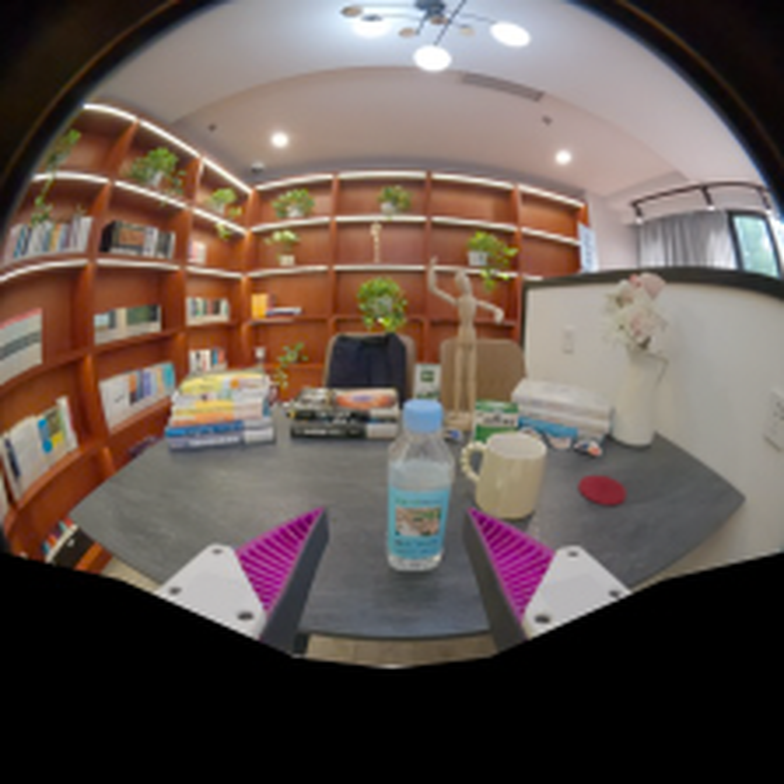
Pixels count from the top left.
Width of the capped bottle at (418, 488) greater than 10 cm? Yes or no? no
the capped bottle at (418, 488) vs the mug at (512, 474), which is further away the mug
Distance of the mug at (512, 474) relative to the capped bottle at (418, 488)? ~0.156 m
